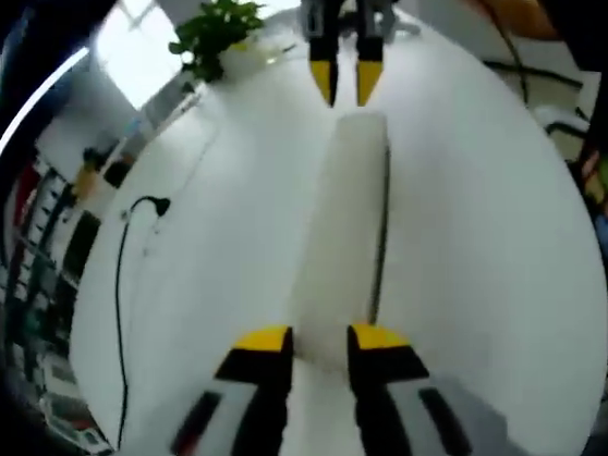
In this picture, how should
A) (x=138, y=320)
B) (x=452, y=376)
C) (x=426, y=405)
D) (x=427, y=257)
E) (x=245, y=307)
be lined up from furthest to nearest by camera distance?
(x=138, y=320)
(x=245, y=307)
(x=427, y=257)
(x=452, y=376)
(x=426, y=405)

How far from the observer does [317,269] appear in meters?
0.14

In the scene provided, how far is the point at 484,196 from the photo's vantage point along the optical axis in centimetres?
15.2

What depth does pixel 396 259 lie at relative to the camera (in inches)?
6.42

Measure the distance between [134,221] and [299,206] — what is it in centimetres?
43.0

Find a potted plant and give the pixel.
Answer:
(216,33)

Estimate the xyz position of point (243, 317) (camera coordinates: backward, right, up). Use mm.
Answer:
(-191, -56, -80)

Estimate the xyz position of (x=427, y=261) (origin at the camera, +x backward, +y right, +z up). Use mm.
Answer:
(-151, 92, -26)

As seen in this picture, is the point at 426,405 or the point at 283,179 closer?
the point at 426,405

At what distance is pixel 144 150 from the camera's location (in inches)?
30.88

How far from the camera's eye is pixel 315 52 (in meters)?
0.16

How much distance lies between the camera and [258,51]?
0.59m

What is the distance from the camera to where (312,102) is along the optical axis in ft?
1.11

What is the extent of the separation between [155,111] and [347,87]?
8.524ft

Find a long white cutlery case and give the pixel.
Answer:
[343, 229]

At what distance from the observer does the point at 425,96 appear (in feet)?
0.81

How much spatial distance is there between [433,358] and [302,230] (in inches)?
6.12

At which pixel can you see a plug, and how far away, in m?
[160, 205], 0.342 m

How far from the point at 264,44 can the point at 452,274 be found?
2.769 feet

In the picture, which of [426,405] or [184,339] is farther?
[184,339]

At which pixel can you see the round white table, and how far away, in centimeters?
(479, 219), 14.6 centimeters
